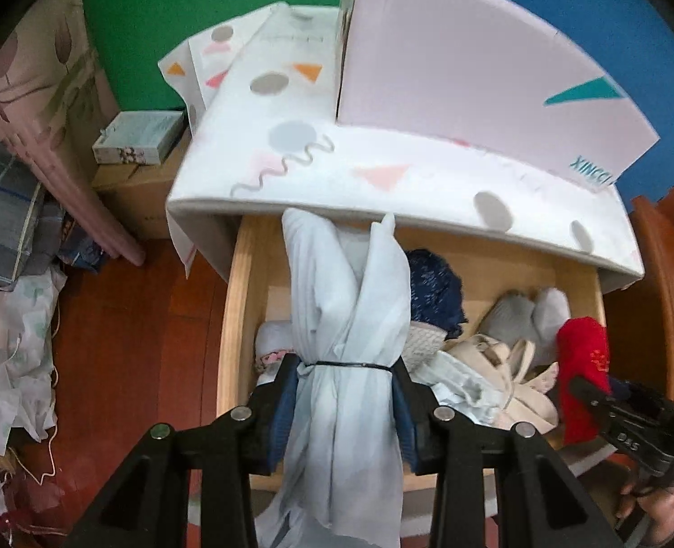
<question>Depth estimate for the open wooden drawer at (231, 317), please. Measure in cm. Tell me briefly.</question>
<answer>Roughly 18.5 centimetres.</answer>
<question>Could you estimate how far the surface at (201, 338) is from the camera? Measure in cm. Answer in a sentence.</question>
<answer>The camera is 54.1 centimetres from the surface at (201, 338).</answer>
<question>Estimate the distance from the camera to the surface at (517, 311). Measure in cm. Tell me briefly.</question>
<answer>25.1 centimetres, roughly.</answer>
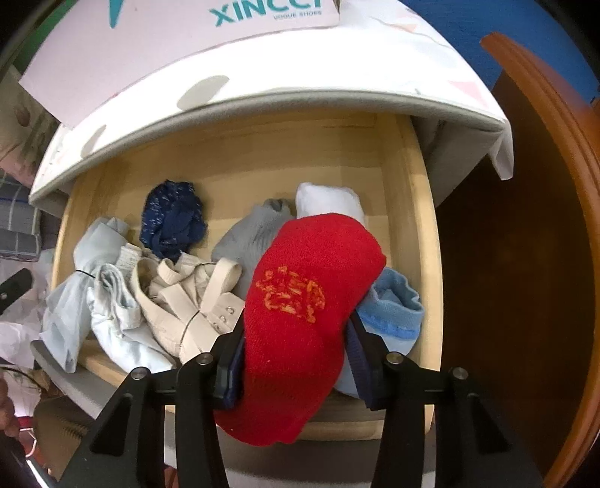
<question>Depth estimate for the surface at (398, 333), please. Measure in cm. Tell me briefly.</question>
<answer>Roughly 12.3 centimetres.</answer>
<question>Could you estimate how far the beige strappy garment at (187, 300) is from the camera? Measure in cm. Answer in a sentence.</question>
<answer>The camera is 15.4 centimetres from the beige strappy garment at (187, 300).</answer>
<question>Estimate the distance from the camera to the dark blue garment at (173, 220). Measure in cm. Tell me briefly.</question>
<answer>20.4 centimetres, roughly.</answer>
